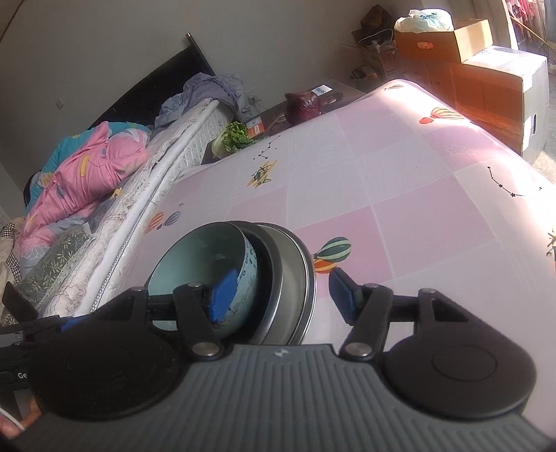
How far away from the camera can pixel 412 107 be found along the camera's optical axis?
1.248ft

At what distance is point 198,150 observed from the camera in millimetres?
1102

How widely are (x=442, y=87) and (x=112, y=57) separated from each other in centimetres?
223.7

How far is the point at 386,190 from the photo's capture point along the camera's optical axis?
10.83 inches

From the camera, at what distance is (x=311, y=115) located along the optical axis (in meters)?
0.601

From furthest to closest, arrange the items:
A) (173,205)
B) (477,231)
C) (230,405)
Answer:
(173,205)
(477,231)
(230,405)

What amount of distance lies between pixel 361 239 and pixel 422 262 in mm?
67

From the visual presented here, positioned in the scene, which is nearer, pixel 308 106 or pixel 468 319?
pixel 468 319

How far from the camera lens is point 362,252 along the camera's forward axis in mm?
233

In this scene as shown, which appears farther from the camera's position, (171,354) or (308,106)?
(308,106)

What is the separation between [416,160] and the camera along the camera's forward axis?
28.4 centimetres

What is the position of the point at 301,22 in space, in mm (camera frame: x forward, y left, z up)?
(1430, -134, 1296)

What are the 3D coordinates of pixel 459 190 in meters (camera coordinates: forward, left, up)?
(0.222, -0.182, 0.023)

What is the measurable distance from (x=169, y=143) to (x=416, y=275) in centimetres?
93.6

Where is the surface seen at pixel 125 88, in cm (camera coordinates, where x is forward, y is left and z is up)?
(166.1, 126.8, 101.0)

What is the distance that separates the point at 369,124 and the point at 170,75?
1764 millimetres

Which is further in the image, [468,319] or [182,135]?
[182,135]

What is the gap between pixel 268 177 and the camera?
42.2cm

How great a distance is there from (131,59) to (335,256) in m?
2.158

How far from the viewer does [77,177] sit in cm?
70.9

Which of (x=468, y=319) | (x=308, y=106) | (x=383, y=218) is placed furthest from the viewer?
(x=308, y=106)

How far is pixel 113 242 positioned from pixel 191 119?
794mm

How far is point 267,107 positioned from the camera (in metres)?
1.814
